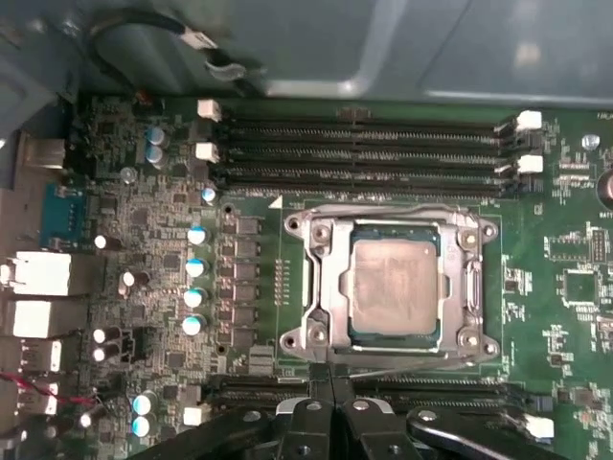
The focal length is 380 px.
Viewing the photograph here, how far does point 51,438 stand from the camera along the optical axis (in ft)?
0.54

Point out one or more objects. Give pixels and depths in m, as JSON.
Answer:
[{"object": "pale square cpu", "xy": [395, 284], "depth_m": 0.173}, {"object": "thin metal lever rod", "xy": [400, 369], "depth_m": 0.176}, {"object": "silvery cpu cover", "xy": [328, 278], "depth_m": 0.176}]

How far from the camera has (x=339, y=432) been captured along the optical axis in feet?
0.37

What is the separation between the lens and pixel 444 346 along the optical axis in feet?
0.57

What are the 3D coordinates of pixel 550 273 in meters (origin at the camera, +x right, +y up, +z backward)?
(0.119, -0.019, -0.182)

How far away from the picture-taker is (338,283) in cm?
17.5

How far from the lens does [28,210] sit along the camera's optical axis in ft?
0.53

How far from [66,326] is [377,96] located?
177mm

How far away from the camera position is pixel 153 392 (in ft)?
0.58

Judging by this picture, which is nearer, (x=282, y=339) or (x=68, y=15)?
(x=68, y=15)

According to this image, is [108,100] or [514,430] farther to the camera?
[108,100]

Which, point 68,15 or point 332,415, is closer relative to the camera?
point 332,415

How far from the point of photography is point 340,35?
14.6cm

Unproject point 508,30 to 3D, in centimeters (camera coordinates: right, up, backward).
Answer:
(7.3, 7.3, -13.4)

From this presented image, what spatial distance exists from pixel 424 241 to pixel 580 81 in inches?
3.89

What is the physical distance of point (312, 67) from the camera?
171 millimetres

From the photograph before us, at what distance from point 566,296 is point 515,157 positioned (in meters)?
0.07

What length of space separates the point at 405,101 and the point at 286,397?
153 millimetres
